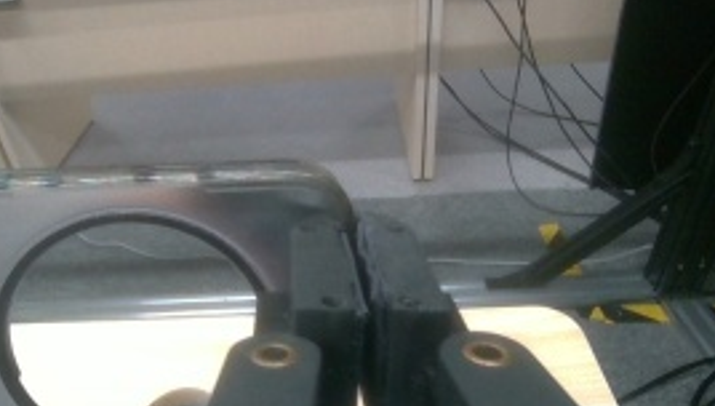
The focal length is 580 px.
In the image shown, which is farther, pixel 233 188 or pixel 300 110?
pixel 300 110

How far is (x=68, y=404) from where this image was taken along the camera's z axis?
326 millimetres

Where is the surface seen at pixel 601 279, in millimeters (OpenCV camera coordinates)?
(522, 165, 1308)

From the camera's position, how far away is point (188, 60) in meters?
1.481

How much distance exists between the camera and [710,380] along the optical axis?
3.524ft

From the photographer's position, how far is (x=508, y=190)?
1632 mm

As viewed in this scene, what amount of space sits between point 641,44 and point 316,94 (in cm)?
126.3

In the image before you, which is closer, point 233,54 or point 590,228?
point 590,228

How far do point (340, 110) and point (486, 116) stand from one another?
1.647 feet

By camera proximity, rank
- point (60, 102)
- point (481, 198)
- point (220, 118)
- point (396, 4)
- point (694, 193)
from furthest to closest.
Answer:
point (220, 118) → point (60, 102) → point (481, 198) → point (396, 4) → point (694, 193)

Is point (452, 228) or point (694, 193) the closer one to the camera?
point (694, 193)

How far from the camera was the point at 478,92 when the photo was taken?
2.106 meters

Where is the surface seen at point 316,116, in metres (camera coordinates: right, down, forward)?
(-0.151, -0.307, 2.065)

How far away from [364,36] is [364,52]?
4.2 centimetres

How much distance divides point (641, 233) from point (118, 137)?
63.77 inches

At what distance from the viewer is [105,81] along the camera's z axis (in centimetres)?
148.7

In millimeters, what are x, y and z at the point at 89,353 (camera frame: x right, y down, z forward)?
(-177, 99, 361)

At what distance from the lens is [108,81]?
1488 millimetres

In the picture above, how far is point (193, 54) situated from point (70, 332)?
1215 mm

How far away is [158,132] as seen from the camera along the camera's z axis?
2.005 meters

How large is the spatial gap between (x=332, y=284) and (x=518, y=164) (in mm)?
1720

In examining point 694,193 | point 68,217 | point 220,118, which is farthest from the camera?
point 220,118

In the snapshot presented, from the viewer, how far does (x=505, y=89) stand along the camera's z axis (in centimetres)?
207.5
